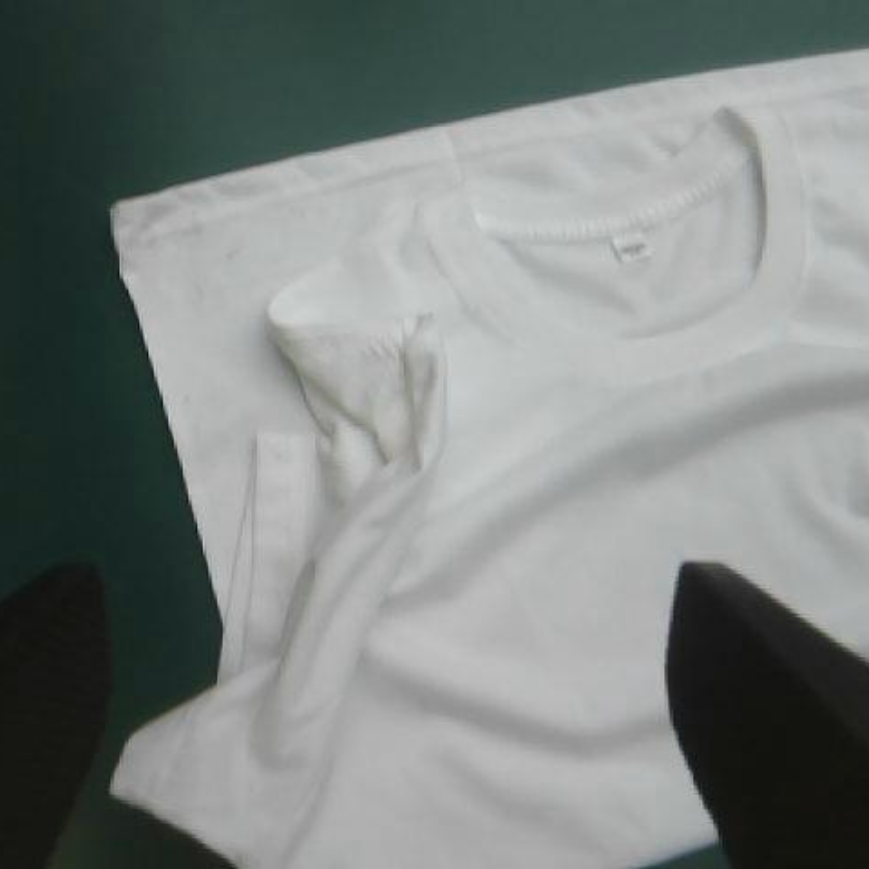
Sweeping sideways from the photo's centre, which direction gets you to the edge without ever passing the collar at (x=632, y=357), left or right?
left

After exchanging the two side halves of this picture, would the left half contain the collar at (x=632, y=357)?
yes

From the wrist camera's view, which side of the small white label at (x=630, y=245) faces toward the gripper: right or left?
left

Does the small white label at (x=630, y=245) fall inside the right half of the frame?
yes

